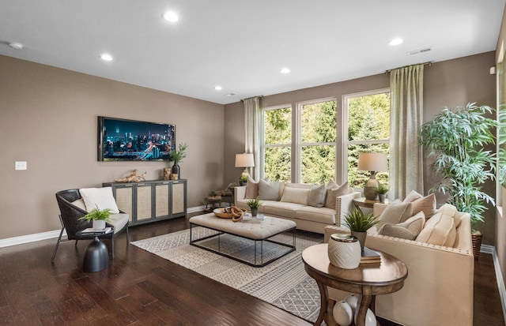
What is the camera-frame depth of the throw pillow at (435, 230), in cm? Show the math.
Opposite edges: (415, 239), (455, 239)
Actual span parallel to the image plane ≈ 28.7 cm
Span in pixels = 455 - 415 = 40 px
Focal length ≈ 260 px
Depth = focal length * actual span / span in pixels = 260 * 28.7 / 40 = 186.6 cm
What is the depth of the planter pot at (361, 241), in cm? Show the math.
Opposite edges: (362, 231), (362, 252)
Actual span parallel to the image plane ≈ 13.7 cm
Span in pixels = 252 - 231 = 21 px
Depth = focal length * actual span / span in pixels = 260 * 13.7 / 21 = 169.6 cm
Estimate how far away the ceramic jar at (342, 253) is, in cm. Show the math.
Opposite edges: (344, 233), (344, 269)
Actual span parallel to the image plane ≈ 22.3 cm
Span in pixels = 269 - 233 = 36 px
Depth = focal length * actual span / span in pixels = 260 * 22.3 / 36 = 161.1 cm
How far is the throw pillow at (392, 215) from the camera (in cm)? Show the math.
Opposite edges: (378, 219), (411, 209)
Actual span parallel to the image plane ≈ 34.2 cm
Span in pixels = sqrt((411 - 378)^2 + (219 - 209)^2) = 34 px
Depth = focal length * actual span / span in pixels = 260 * 34.2 / 34 = 261.5 cm
